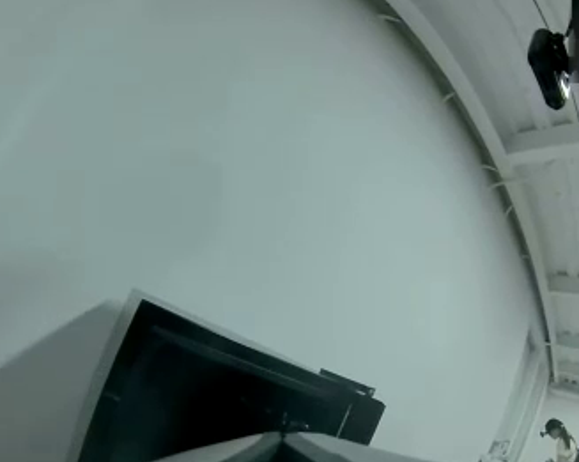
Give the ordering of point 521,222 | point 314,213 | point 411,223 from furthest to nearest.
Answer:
point 521,222, point 411,223, point 314,213

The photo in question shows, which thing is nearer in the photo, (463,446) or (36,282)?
(36,282)

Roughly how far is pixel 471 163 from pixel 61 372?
7.289 ft

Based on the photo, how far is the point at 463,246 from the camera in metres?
1.419

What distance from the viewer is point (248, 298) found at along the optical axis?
0.713 m

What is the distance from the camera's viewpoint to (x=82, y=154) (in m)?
0.560

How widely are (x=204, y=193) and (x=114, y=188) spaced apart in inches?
8.79

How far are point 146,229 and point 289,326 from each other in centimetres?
48.2

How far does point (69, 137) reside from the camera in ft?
1.800

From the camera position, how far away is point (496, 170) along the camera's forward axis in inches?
67.35

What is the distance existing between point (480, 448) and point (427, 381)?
5.532 ft

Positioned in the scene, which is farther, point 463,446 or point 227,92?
point 463,446

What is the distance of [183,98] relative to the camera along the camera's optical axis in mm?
713

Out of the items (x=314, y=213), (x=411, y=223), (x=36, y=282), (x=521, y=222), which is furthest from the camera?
(x=521, y=222)

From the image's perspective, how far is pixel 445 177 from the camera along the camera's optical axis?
1.379m

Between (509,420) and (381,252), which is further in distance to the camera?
(509,420)

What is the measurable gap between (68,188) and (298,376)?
64.6cm

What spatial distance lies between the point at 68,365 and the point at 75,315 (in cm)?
11.9

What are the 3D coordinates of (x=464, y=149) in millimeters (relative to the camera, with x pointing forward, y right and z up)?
(1585, 1096, 571)

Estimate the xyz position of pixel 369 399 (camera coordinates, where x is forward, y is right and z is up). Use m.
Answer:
(0.356, 0.131, -0.261)

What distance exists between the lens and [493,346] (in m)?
1.671

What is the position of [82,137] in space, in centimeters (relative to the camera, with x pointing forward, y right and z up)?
(56.5, -48.7, 25.5)

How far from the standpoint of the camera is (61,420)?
0.399 m
